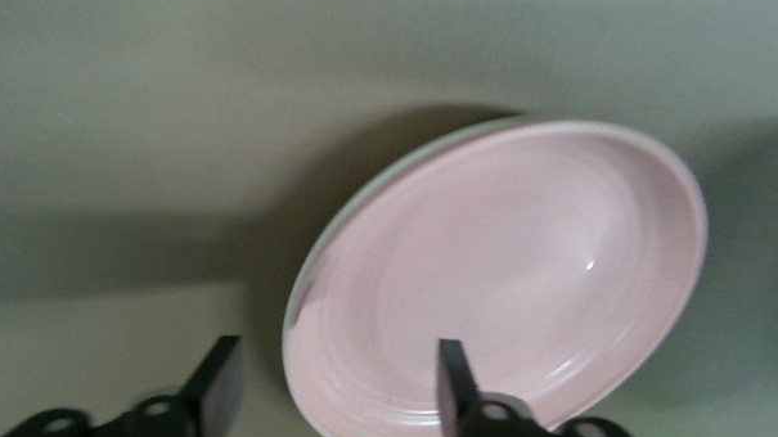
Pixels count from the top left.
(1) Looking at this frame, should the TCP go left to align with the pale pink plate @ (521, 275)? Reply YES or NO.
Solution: NO
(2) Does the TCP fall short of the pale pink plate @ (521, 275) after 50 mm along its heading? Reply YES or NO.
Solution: YES
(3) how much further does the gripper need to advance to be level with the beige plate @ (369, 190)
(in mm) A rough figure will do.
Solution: 26
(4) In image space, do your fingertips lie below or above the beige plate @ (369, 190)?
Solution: below
